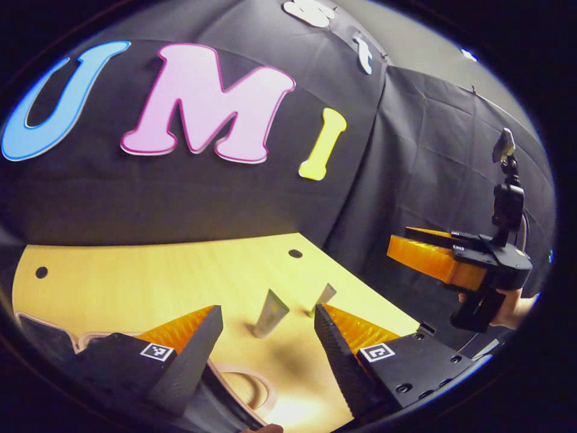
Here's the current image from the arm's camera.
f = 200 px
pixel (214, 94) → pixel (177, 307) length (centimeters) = 53.6
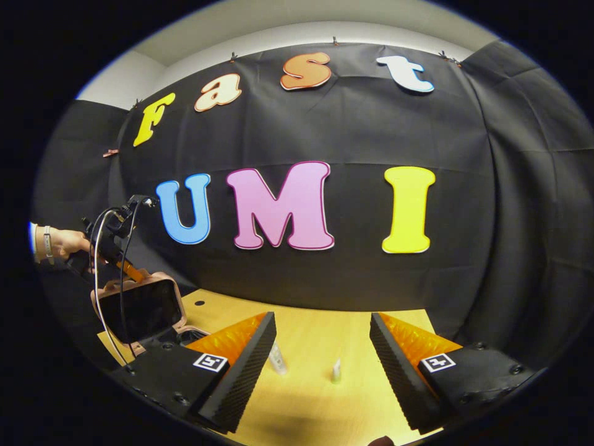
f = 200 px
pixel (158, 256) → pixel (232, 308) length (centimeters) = 52.9
